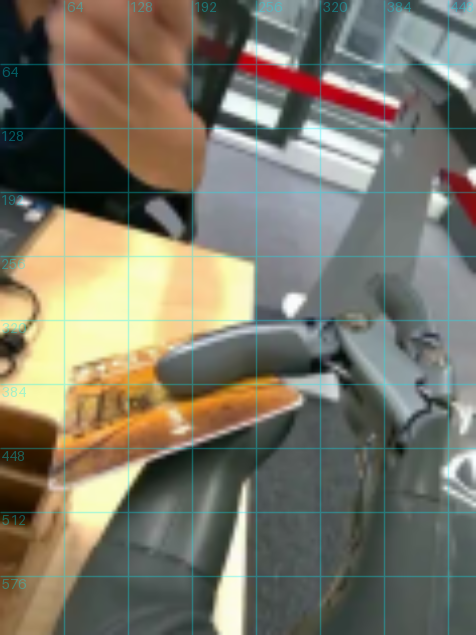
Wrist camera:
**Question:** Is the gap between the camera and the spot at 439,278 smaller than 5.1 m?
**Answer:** Yes.

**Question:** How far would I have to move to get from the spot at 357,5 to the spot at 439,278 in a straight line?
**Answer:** 1.99 m.

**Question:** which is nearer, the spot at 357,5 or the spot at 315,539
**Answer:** The spot at 315,539.

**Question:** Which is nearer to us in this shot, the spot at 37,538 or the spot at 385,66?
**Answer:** The spot at 37,538.

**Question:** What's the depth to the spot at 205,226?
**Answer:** 2.30 m.

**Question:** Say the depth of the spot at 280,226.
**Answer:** 2.61 m.

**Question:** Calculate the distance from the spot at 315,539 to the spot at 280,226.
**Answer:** 1.84 m.

